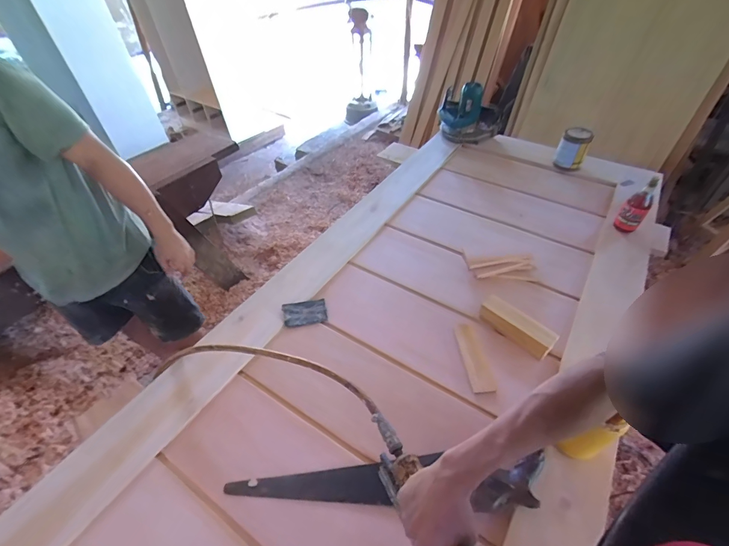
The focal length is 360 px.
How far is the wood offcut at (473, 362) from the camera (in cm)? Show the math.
Opposite edges: (463, 323), (486, 393)
Actual span ~ 17.5 cm
Span in pixels = sqrt((486 - 463)**2 + (393 - 323)**2) = 74 px
Distance from the camera = focal length * actual span / span in pixels = 360 * 17.5 / 74 = 85.1 cm
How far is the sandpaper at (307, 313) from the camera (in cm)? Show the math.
Opposite edges: (283, 316), (327, 310)
Actual span ~ 11.7 cm
Span in pixels = sqrt((327 - 283)**2 + (316 - 310)**2) = 44 px
Distance from the camera = focal length * actual span / span in pixels = 360 * 11.7 / 44 = 95.7 cm
